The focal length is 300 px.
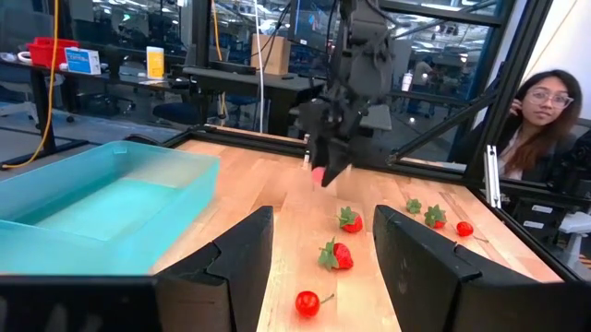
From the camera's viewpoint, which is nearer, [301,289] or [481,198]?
[301,289]

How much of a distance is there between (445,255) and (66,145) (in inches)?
147.51

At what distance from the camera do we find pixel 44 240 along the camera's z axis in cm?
27.3

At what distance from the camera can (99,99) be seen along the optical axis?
11.974 feet

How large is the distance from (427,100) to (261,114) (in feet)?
9.511

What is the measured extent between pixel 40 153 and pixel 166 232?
129.09 inches

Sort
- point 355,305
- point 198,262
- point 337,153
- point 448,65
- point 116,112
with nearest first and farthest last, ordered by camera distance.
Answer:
point 198,262 < point 355,305 < point 337,153 < point 448,65 < point 116,112

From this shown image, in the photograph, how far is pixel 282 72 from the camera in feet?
4.414

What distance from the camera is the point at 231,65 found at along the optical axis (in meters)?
1.240

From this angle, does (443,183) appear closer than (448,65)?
Yes

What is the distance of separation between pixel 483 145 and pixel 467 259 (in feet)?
2.586

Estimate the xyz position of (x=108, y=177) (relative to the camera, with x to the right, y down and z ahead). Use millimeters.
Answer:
(-315, 13, 493)

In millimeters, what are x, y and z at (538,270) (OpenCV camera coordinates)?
(364, 154, 449)

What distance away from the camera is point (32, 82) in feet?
8.474

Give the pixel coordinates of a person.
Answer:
[541, 110]

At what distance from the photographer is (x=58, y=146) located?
114.40 inches

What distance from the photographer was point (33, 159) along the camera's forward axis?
265.6cm

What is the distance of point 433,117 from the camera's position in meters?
3.514
